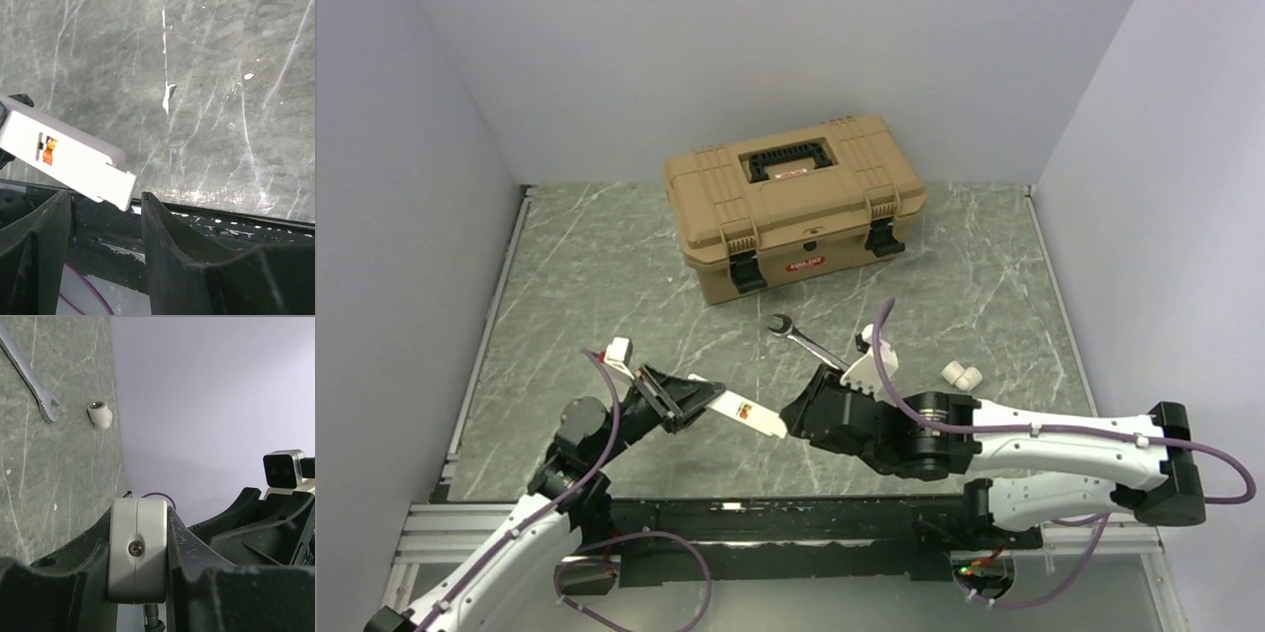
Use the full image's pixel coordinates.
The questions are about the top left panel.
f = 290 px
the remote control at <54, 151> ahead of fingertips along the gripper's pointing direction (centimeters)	5.4
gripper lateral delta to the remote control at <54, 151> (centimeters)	3.7 left
